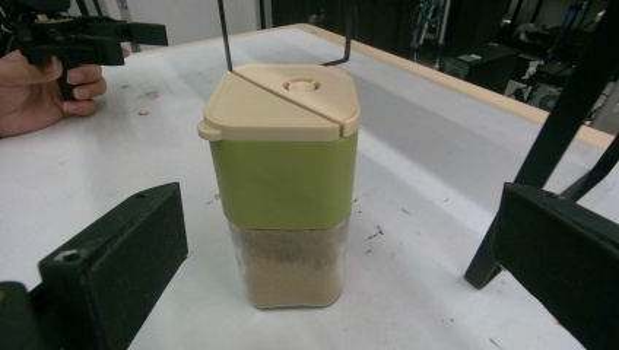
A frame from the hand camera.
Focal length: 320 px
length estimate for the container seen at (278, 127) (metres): 0.131
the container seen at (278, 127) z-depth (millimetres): 111
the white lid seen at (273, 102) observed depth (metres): 0.124
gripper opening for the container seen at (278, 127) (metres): 0.055
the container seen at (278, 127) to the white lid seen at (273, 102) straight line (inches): 0.7
